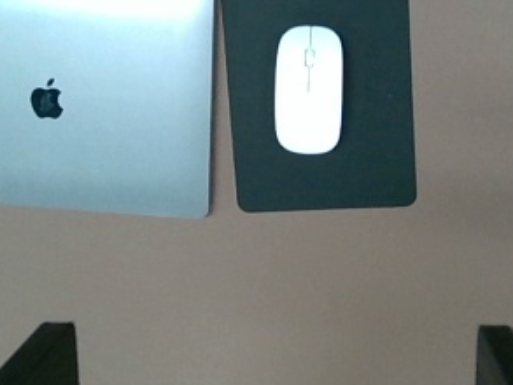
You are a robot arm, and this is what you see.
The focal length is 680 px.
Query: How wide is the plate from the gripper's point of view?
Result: This image doesn't seem to have a plate in it.
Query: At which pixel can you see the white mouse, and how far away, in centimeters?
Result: 310,90, 58.4 cm
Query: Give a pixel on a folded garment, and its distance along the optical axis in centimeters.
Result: I don't see the folded garment anywhere in the frame.
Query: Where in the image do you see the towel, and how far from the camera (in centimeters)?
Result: I can't see the towel here.
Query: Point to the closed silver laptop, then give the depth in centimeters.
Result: 44,97, 61.3 cm
